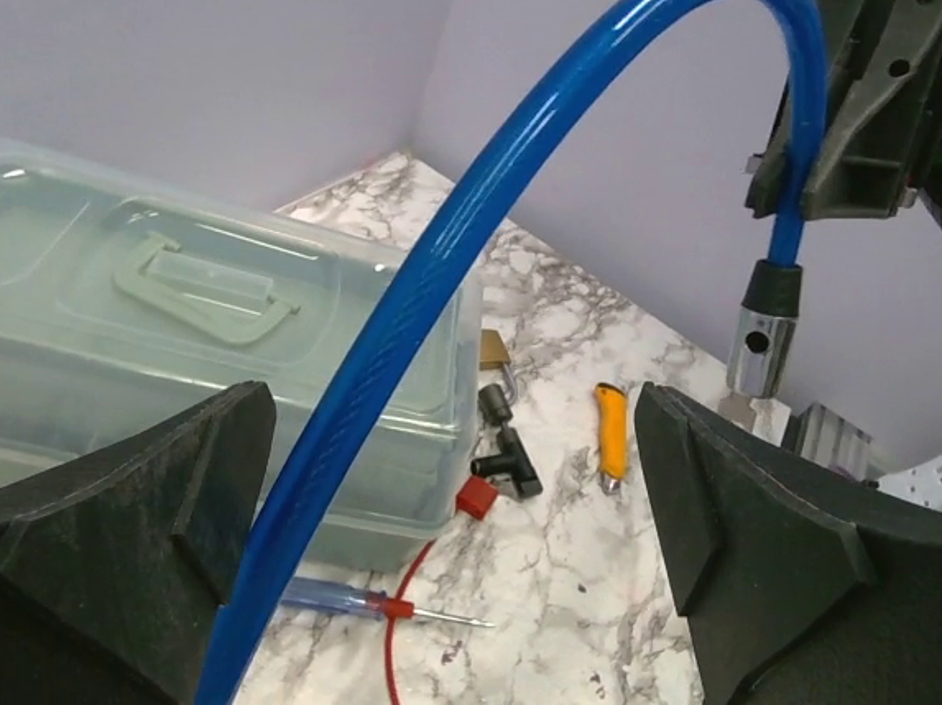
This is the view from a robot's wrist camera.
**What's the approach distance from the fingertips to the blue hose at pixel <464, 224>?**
11 millimetres

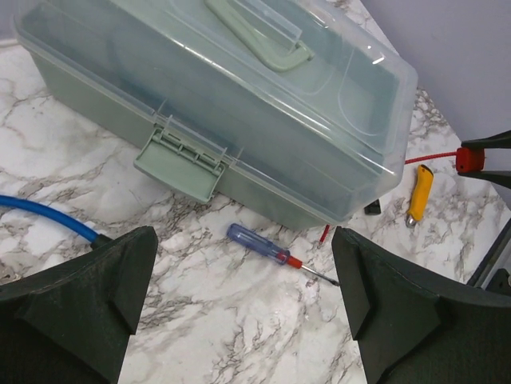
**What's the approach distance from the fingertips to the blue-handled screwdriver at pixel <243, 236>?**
156 millimetres

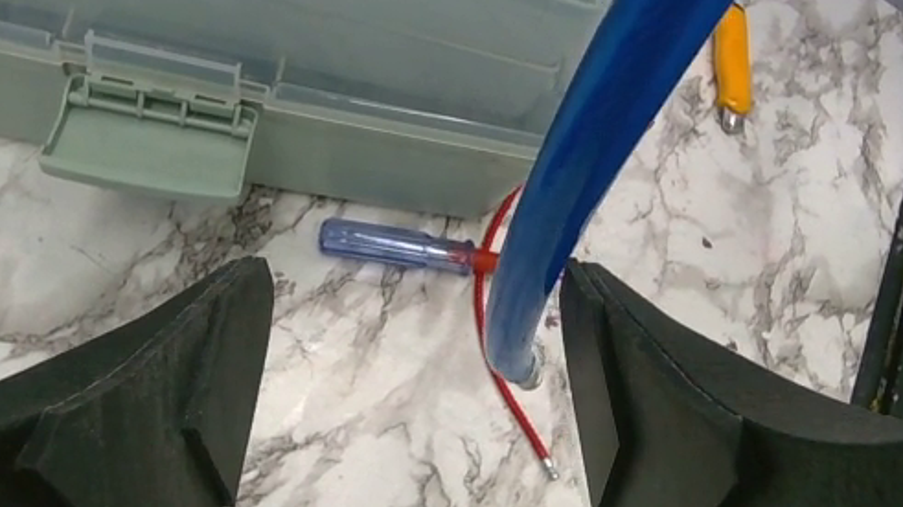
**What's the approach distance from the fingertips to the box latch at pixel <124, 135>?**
158 millimetres

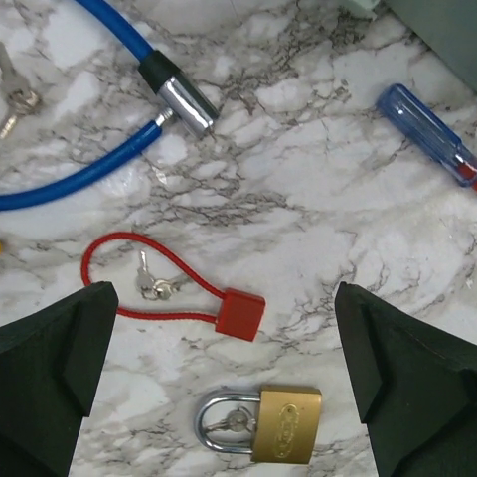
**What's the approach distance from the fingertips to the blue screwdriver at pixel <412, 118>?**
165 millimetres

